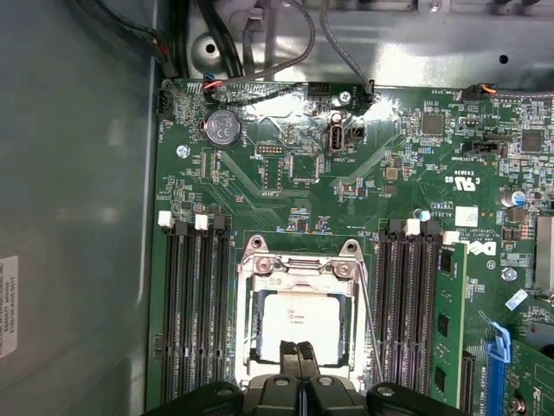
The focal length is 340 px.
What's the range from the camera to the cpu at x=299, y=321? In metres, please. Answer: about 0.194 metres
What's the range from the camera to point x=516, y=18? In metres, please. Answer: about 0.212 metres
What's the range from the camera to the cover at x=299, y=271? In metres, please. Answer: about 0.196 metres
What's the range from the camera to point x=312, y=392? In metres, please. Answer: about 0.104 metres
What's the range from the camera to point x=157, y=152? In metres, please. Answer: about 0.205 metres
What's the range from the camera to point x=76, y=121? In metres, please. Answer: about 0.132 metres
